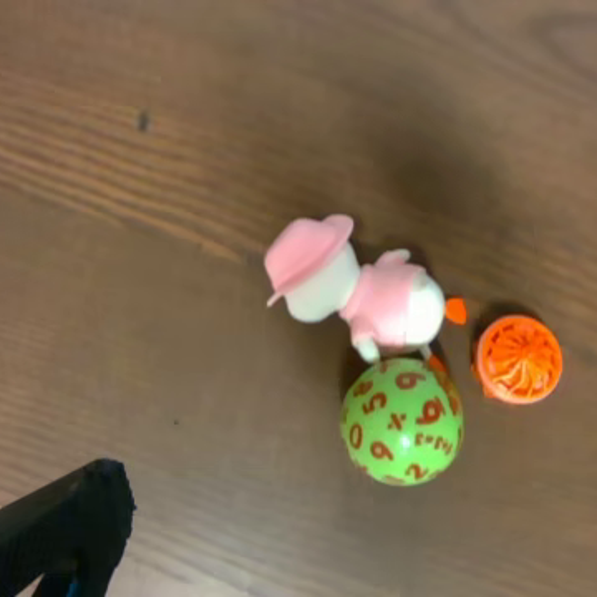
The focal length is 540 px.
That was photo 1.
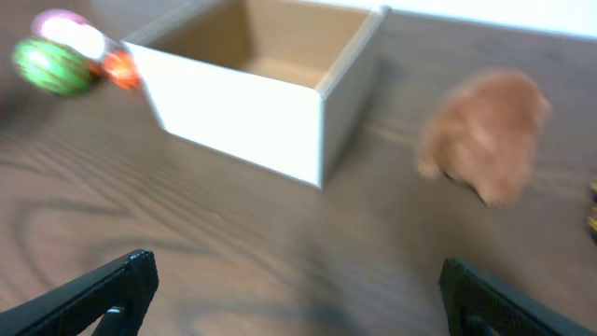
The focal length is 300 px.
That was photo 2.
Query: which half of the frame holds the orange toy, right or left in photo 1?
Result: right
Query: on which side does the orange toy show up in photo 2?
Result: left
